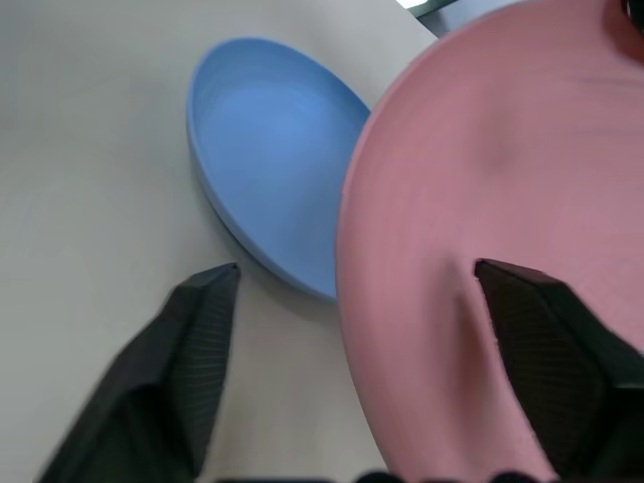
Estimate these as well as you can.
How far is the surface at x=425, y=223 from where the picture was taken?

about 11.6 cm

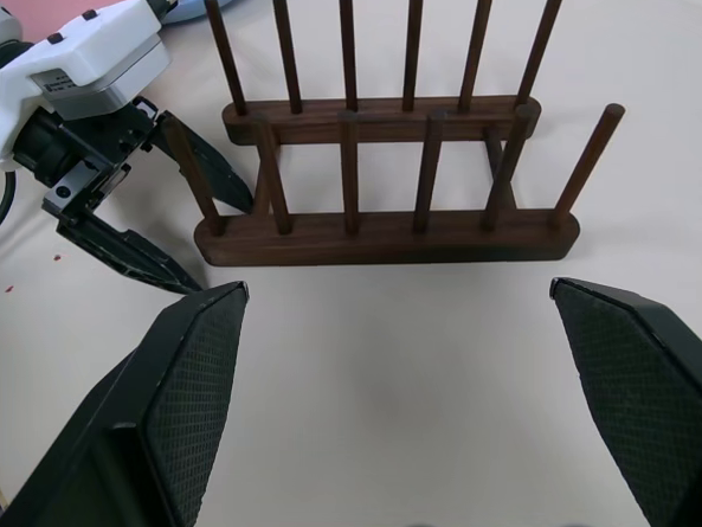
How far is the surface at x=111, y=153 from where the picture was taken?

about 20.7 cm

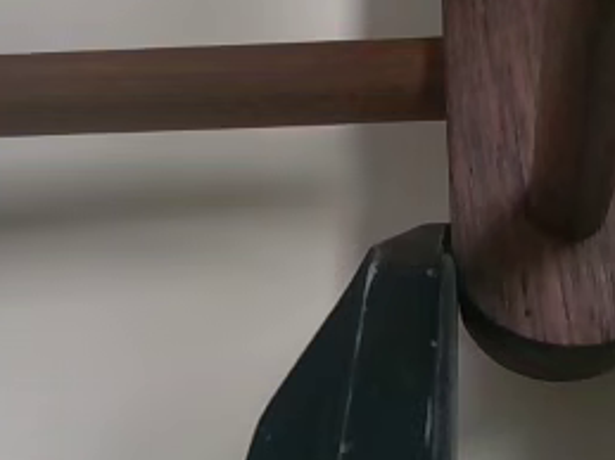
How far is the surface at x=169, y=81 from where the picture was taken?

about 10.5 cm

